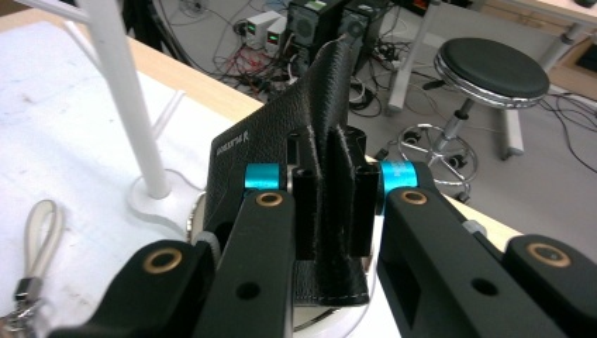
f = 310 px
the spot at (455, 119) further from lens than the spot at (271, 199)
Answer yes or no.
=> Yes
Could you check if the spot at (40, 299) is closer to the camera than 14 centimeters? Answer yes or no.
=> No
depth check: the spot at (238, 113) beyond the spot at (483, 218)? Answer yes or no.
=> Yes
